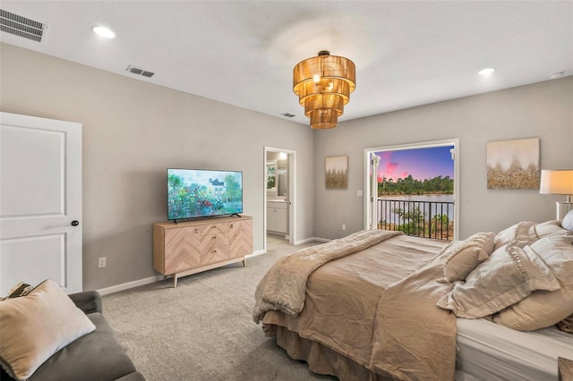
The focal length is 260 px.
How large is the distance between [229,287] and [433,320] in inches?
102

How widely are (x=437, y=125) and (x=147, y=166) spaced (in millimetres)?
4623

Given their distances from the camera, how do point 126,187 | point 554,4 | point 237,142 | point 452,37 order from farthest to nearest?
point 237,142 > point 126,187 > point 452,37 > point 554,4

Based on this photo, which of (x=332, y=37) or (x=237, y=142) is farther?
(x=237, y=142)

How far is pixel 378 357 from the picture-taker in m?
1.45

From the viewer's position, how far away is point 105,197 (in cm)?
320

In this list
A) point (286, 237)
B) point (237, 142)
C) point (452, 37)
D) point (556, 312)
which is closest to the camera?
point (556, 312)

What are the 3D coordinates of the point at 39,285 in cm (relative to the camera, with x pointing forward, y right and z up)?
(144, -137, -53)

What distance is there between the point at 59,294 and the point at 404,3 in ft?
9.95

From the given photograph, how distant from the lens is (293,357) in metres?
1.94

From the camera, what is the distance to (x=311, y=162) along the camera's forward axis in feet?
20.1

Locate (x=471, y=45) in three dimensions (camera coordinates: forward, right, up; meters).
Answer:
(2.58, 1.84, 1.45)

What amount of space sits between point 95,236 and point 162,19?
2543mm

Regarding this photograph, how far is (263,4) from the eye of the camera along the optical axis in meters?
2.02

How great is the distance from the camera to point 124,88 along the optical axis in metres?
3.34

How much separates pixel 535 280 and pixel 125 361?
6.49 ft

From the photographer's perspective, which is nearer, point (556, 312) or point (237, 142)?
point (556, 312)

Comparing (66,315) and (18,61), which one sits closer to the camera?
(66,315)

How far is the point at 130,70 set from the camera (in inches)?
125

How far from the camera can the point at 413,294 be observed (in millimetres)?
1530

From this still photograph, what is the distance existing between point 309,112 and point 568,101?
344cm

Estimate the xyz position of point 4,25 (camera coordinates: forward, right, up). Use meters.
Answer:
(2.28, -2.49, 1.46)

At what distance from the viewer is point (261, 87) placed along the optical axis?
3.71 metres
